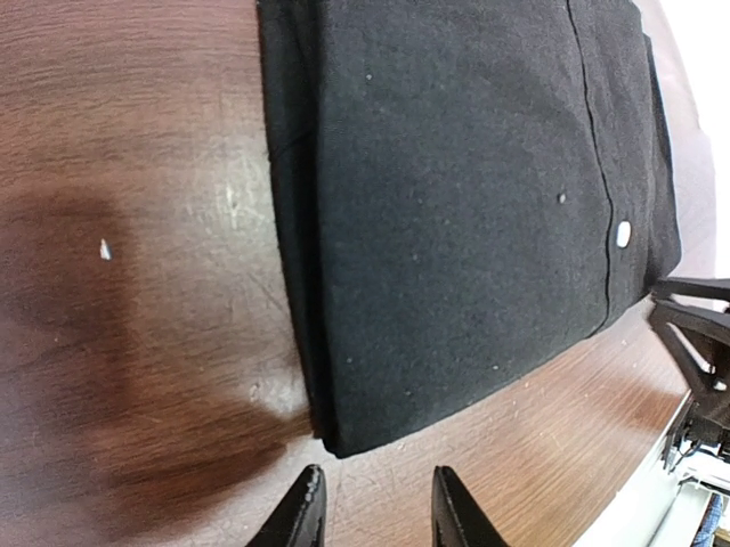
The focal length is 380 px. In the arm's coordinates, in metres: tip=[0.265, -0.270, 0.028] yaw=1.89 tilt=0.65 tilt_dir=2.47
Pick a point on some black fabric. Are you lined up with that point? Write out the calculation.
Black fabric: at (464, 147)
Spot straight below the gripper: (355, 463)
Gap right in the picture ~ 0.027 m
Gap up in the picture ~ 0.090 m
Picture right, in the arm's axes = (cos(yaw), sin(yaw)) = (cos(1.89), sin(1.89)) = (-0.314, 0.949)
Picture up, in the arm's axes = (-sin(yaw), cos(yaw)) = (-0.949, -0.314)
Move = gap right * picture right + gap up * picture up = 0.027 * (-0.314, 0.949) + 0.090 * (-0.949, -0.314) = (-0.094, -0.003) m
Target = tip + move = (0.265, -0.270) + (-0.094, -0.003) = (0.171, -0.273) m
Distance to move = sqrt((-0.094)**2 + (-0.003)**2) = 0.094 m
Lined up (within 0.02 m)? 0.094 >= 0.02, so no
